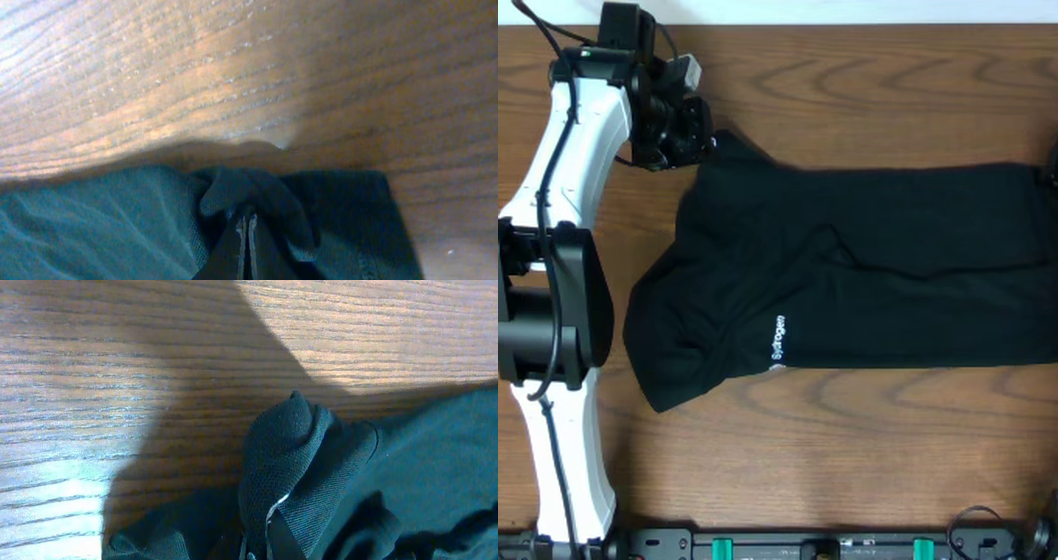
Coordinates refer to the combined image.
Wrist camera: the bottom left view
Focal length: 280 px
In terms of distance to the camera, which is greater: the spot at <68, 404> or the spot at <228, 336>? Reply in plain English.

Of the spot at <68, 404> and the spot at <228, 336>, the one with the larger depth is the spot at <228, 336>.

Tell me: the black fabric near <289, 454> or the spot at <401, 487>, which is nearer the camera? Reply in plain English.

Comparing how far the black fabric near <289, 454> and the spot at <401, 487> are from the camera, the nearer is the black fabric near <289, 454>.

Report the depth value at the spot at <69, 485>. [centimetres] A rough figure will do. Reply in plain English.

Looking through the camera, the spot at <69, 485> is about 15 centimetres away.

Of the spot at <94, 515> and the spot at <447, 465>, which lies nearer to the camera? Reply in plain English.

Of the two, the spot at <94, 515> and the spot at <447, 465>, the one nearest the camera is the spot at <94, 515>.

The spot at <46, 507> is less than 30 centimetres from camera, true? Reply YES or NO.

YES

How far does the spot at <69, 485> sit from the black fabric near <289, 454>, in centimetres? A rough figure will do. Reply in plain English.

From the black fabric near <289, 454> to the spot at <69, 485> it is 12 centimetres.

